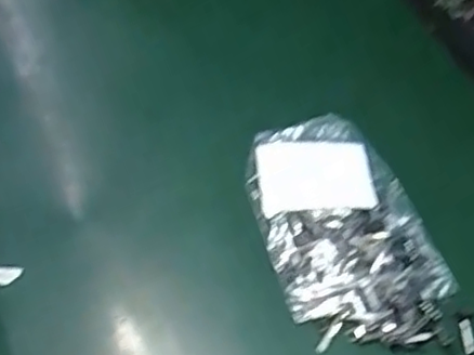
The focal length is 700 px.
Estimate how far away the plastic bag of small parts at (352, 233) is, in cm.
43.5
